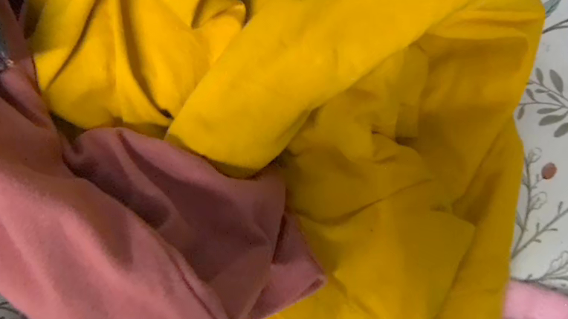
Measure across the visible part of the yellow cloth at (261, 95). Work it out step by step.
Physical span ≈ 19.9 cm
Opposite edges: (62, 118), (530, 66)
Span in the image = √((530 − 62)² + (118 − 66)²) = 471 px
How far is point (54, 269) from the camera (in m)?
0.152
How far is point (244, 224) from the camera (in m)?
0.192
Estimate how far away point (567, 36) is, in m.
0.251
